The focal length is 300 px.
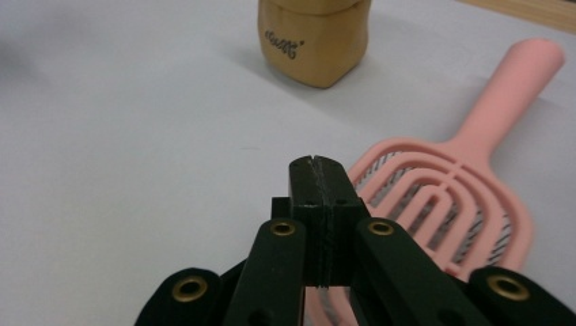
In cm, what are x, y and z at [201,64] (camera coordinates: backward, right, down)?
(-26.0, -7.5, -8.6)

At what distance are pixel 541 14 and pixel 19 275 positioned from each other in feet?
1.516

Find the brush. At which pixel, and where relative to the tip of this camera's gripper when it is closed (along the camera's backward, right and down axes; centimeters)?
[448,204], offset (-2.2, 6.5, 1.3)

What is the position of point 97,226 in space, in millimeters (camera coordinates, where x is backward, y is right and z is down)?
(-174, -113, 38)

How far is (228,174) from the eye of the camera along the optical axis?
18.7 cm

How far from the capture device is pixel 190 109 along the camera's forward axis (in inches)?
8.90

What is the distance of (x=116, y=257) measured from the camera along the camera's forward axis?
161 mm

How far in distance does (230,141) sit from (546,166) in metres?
0.192

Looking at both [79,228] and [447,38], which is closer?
[79,228]

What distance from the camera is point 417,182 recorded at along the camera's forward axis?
0.145m

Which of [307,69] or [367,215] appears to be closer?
[367,215]

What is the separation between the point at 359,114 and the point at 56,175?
21.2 cm

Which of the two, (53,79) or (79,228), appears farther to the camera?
(53,79)

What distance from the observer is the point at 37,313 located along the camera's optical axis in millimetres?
148

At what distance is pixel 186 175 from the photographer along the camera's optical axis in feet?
0.622

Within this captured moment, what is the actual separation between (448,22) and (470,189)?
19.3cm

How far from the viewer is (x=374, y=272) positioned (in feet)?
0.201

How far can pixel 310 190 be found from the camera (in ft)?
0.279
